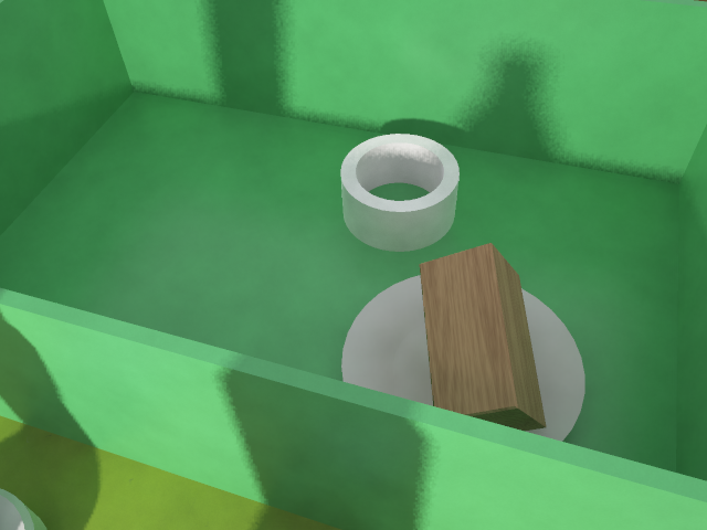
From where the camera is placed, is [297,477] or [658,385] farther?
[658,385]

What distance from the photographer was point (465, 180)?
0.619 meters

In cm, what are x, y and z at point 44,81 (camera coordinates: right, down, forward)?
(-29.1, -17.3, 60.5)

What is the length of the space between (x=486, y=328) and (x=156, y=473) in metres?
0.243

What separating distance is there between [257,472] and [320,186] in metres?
0.311

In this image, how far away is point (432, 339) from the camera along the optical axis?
1.364 feet

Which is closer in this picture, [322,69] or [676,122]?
[676,122]

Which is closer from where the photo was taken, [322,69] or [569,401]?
[569,401]

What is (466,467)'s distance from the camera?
29.1 cm

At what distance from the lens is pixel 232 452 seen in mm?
373

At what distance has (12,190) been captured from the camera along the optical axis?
1.954 feet

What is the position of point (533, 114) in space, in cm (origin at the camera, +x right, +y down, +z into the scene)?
(16.5, -13.9, 59.9)

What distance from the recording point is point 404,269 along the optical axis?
0.549 metres

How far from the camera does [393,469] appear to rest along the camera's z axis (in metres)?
0.318

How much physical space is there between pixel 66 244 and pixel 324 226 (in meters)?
0.234

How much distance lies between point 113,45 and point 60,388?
17.25 inches

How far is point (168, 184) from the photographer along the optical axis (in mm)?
631
